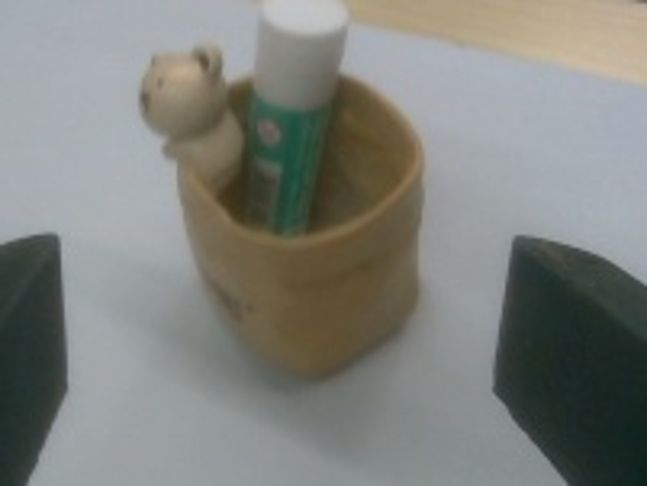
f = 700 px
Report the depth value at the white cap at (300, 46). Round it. 19 centimetres
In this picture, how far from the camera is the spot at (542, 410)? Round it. 10 centimetres
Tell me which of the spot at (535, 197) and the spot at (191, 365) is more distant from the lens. the spot at (535, 197)
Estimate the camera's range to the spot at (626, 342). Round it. 8 centimetres
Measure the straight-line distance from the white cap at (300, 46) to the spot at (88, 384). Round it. 14 centimetres
